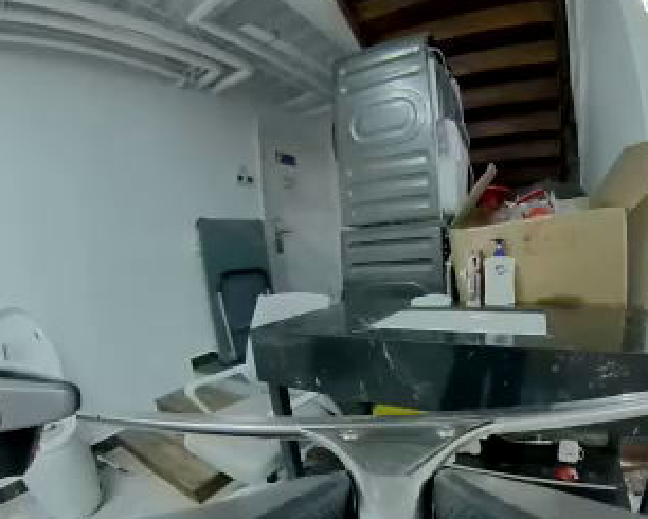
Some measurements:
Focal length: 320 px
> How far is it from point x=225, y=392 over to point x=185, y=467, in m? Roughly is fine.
0.51
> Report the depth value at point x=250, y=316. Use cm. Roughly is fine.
279
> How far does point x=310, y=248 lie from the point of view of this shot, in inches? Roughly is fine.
151
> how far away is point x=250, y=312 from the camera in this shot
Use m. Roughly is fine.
2.80
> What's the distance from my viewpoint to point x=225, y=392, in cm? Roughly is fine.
148
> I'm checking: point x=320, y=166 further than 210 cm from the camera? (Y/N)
Y
